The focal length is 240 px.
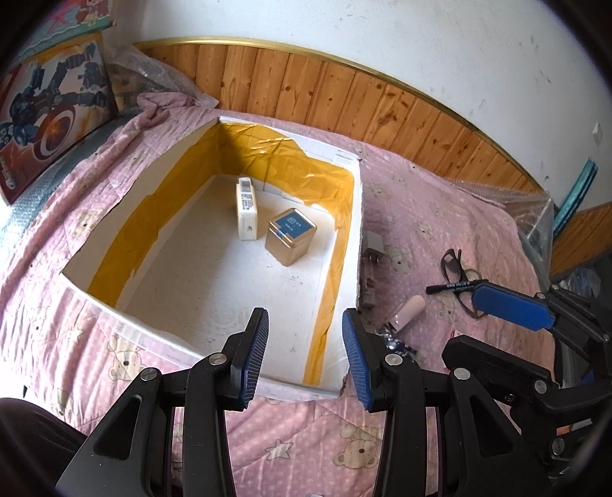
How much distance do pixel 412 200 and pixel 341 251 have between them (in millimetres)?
372

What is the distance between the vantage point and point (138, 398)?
51 mm

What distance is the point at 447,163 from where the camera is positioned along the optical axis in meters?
0.647

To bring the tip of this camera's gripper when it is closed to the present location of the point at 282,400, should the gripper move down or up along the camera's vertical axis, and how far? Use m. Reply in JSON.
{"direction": "down", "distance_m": 0.118}

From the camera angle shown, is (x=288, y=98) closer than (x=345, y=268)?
No

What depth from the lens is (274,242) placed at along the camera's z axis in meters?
0.301

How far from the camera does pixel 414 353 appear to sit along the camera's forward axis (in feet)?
0.910

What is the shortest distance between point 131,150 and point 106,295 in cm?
38.7

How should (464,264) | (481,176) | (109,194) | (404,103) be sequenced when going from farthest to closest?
(481,176) > (404,103) > (464,264) > (109,194)

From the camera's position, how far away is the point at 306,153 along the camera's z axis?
1.077 ft

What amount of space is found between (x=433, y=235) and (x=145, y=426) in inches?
21.14

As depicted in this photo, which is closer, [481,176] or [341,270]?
[341,270]

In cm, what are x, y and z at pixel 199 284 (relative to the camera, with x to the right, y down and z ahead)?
(-12.5, 3.8, 26.5)

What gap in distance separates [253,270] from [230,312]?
0.216ft

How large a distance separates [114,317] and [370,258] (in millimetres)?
332

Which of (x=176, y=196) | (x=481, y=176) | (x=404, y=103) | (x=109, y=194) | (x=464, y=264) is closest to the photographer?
(x=176, y=196)

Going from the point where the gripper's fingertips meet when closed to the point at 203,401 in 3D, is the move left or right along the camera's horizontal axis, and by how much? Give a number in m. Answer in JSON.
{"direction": "left", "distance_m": 0.029}

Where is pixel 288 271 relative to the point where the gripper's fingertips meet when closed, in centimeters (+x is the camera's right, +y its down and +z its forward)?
(-1.8, -1.1, 18.2)

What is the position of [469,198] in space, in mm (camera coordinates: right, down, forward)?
(578, -190, 658)

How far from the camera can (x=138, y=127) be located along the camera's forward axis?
0.406 m

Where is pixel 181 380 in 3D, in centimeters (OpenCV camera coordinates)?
(-4.4, 4.6, 6.8)

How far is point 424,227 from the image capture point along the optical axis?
465 mm

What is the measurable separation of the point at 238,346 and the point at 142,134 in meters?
0.592

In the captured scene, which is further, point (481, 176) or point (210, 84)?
point (481, 176)

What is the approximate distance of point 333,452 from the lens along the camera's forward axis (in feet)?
0.599

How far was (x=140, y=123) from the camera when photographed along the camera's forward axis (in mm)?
414

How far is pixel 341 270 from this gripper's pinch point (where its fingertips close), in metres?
0.105
